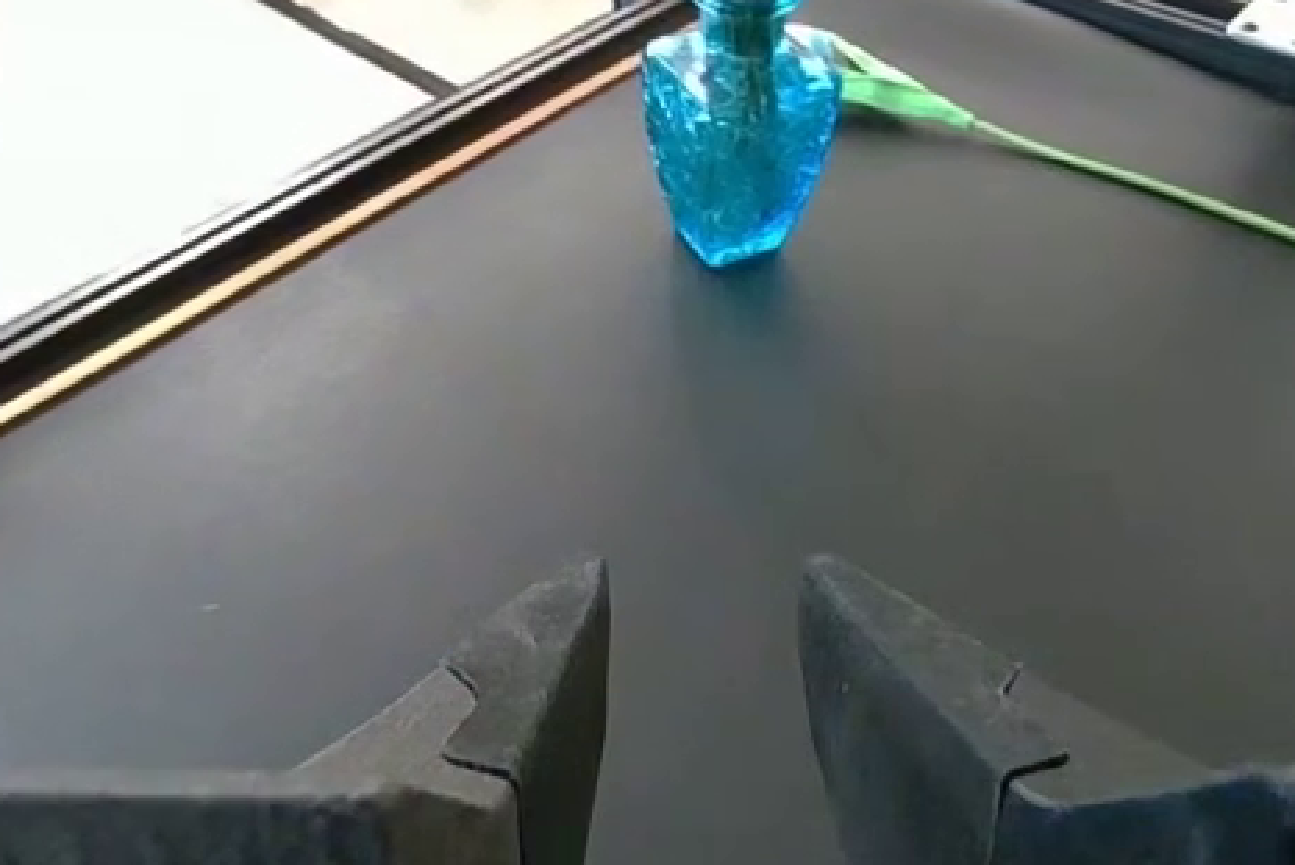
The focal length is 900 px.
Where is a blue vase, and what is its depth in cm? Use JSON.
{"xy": [740, 84], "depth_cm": 37.0}
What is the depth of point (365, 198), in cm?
48.2
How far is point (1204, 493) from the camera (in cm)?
34.7
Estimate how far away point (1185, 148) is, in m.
0.50
